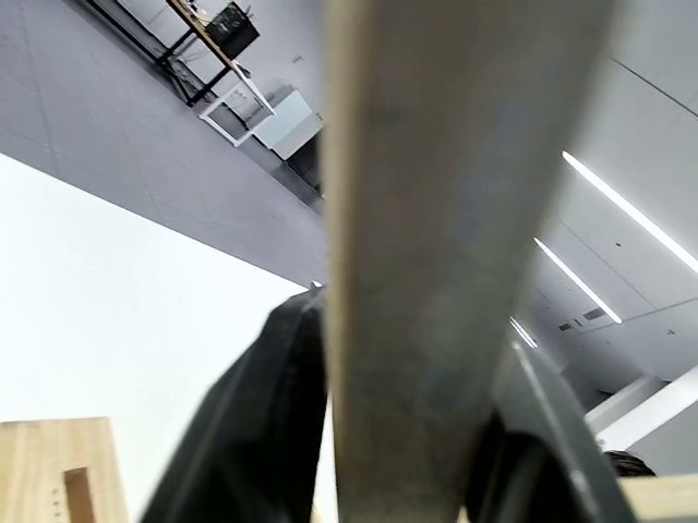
The distance from the camera to the spot at pixel [473, 44] is thirty-nine millimetres.
The range from the camera to the spot at pixel [508, 151] is forty-three millimetres.
The spot at pixel [496, 239] appears at a camera distance of forty-eight millimetres.
